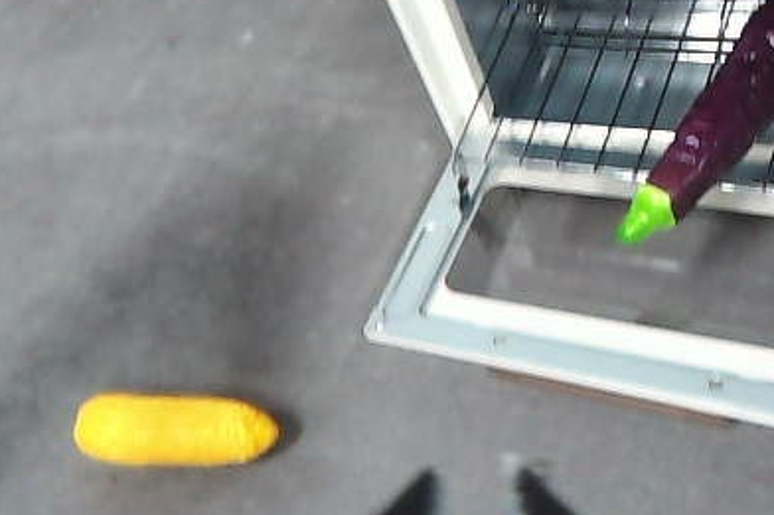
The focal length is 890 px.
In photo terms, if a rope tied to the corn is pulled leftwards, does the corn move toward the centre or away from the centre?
away from the centre
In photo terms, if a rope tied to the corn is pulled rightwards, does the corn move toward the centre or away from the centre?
toward the centre
